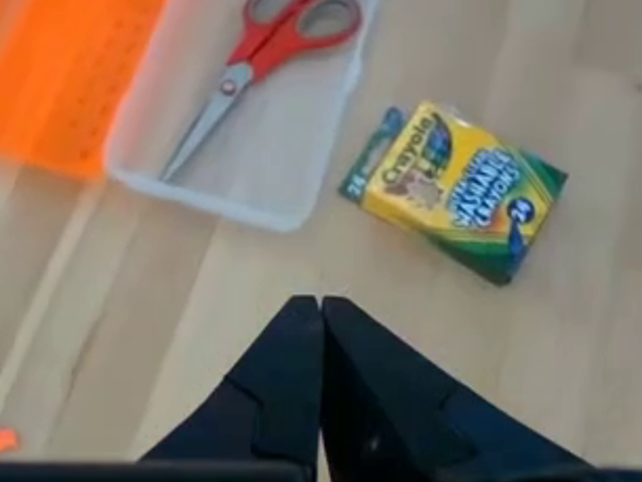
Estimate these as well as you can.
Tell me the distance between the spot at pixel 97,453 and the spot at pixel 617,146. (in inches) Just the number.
14.6
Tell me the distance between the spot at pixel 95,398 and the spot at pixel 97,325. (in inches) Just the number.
1.7
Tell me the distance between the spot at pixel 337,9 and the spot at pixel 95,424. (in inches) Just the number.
12.4
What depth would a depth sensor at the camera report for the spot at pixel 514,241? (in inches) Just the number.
15.8
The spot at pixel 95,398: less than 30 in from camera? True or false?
True
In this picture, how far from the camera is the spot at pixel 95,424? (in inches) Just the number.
15.5
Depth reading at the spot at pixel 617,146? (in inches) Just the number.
17.7
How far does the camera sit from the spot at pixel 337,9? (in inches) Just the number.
18.6
